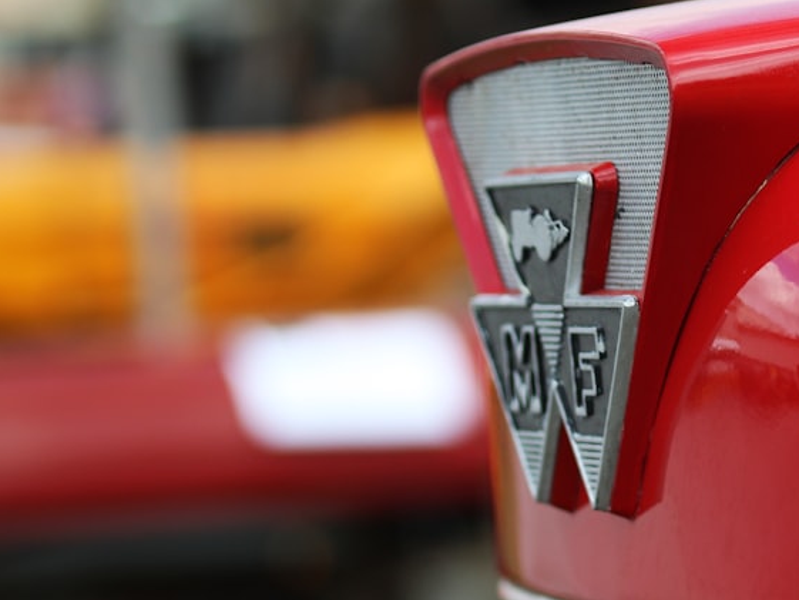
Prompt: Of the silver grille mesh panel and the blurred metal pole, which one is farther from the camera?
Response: the blurred metal pole

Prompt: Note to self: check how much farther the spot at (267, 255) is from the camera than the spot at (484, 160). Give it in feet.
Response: about 7.3 ft

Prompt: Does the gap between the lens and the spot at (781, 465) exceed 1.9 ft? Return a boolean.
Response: true

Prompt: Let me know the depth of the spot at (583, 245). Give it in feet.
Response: about 3.8 ft

